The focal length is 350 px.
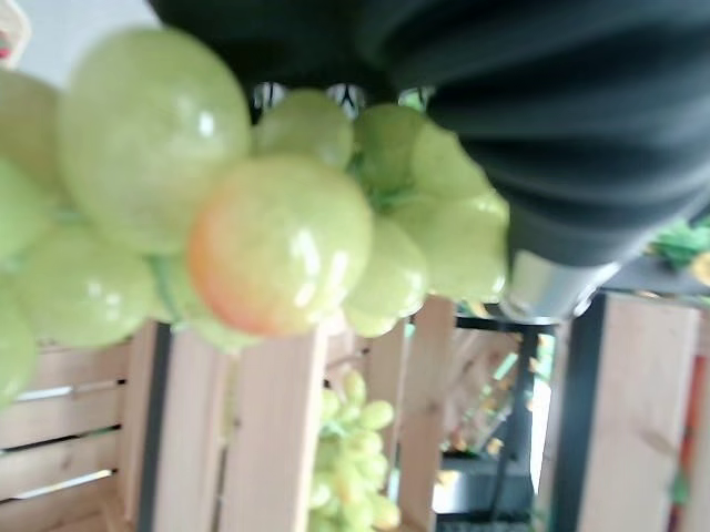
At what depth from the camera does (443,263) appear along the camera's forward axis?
0.087m

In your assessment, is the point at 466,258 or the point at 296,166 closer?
the point at 296,166

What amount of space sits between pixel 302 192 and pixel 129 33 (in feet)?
0.113

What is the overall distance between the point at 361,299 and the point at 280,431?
130mm

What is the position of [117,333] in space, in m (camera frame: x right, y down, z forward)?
(-0.047, 0.009, 0.066)

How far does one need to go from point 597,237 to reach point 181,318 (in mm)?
81

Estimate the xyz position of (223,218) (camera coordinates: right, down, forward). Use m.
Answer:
(-0.021, -0.010, 0.054)

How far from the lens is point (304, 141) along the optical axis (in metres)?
0.075

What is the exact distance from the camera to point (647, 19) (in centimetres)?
3.7

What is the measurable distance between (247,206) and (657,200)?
0.209 feet

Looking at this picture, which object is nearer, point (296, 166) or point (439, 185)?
point (296, 166)

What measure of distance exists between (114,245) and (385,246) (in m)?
0.052

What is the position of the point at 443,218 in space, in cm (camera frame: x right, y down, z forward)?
(2.0, -1.7, 8.8)

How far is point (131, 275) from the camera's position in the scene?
0.063m

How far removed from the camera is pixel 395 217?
9.3 cm

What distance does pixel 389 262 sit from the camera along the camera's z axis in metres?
0.078

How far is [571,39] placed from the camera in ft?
0.135

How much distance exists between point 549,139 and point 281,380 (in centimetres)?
16.5

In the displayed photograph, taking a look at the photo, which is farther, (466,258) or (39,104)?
(466,258)

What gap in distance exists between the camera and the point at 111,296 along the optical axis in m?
0.062

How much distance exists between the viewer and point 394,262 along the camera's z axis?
78 millimetres
